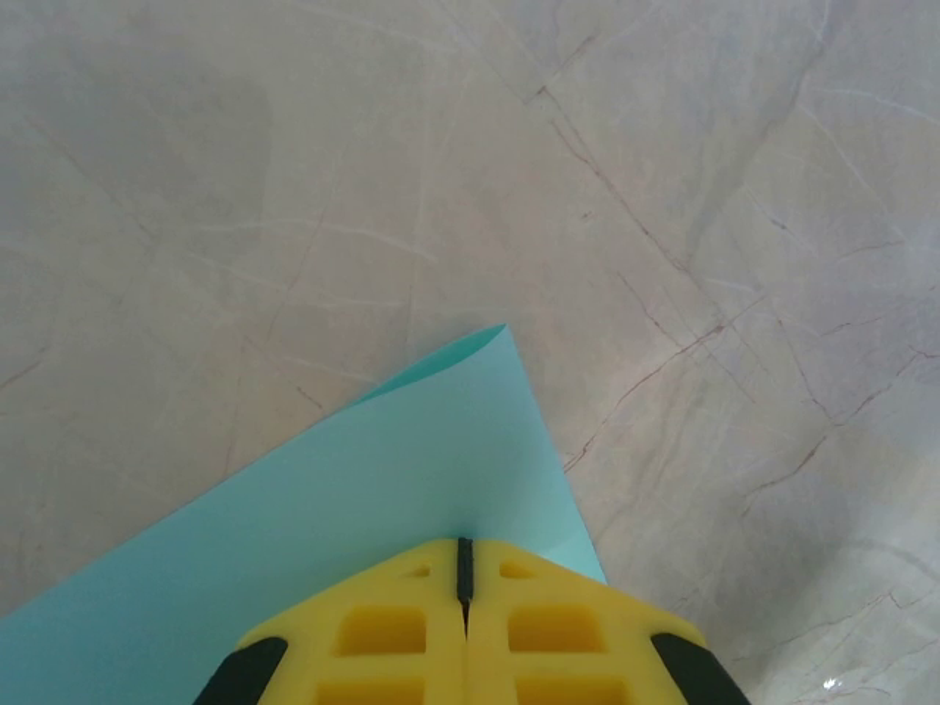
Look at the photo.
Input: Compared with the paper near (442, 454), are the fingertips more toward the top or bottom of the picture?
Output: The fingertips are closer to the bottom edge than the paper near (442, 454).
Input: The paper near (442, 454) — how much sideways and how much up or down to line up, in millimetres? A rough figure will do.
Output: Needs 4mm to the left and 21mm up to point at the paper near (442, 454).
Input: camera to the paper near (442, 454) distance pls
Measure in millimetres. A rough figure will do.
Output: Around 86mm.
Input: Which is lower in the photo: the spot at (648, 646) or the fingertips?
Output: In the photo, the spot at (648, 646) appears lower than the fingertips.
